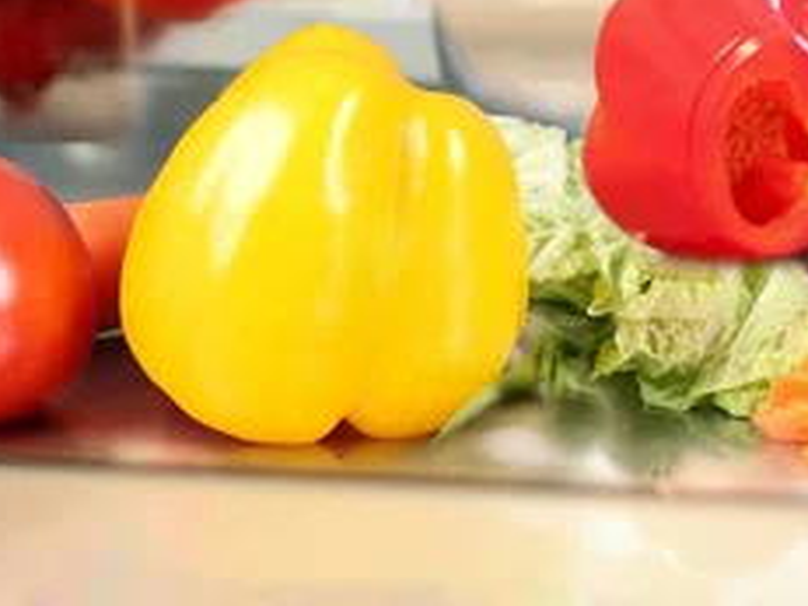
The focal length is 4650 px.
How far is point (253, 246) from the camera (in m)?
0.965
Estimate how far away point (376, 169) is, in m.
0.977
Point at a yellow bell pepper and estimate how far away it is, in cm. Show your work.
Pixel: (327, 250)
Edges: (180, 408), (470, 103)
Size in the image = √((470 - 180)² + (408 - 103)²) = 421 px
Real size ≈ 8.8 cm
Depth = focal length × real size / size in the image = 4650 × 8.8 / 421 = 97.2 cm
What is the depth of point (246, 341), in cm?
96.5
